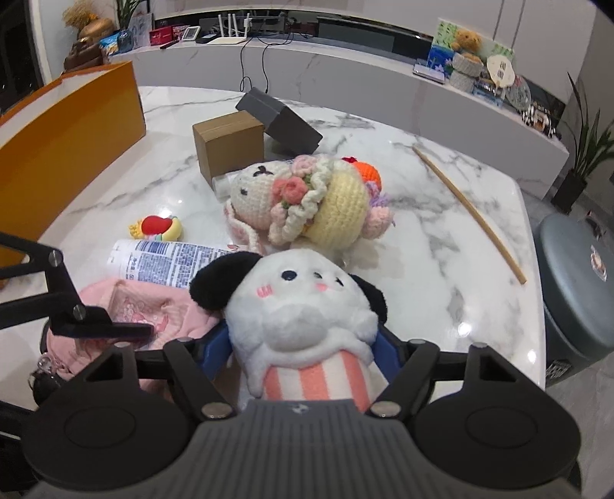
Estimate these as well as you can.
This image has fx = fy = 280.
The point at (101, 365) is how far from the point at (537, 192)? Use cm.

It comes to 154.2 cm.

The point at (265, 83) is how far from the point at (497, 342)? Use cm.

It comes to 141.9 cm.

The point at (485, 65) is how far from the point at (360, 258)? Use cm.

It comes to 129.8 cm.

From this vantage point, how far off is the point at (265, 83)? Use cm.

About 121.4 cm from the camera.

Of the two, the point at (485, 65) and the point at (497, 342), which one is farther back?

The point at (485, 65) sits farther back.

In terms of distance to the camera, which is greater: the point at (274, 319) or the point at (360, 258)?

That's the point at (360, 258).

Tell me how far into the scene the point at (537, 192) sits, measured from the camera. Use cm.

100.2 cm.

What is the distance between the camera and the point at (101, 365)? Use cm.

Roughly 6.6 cm from the viewpoint.

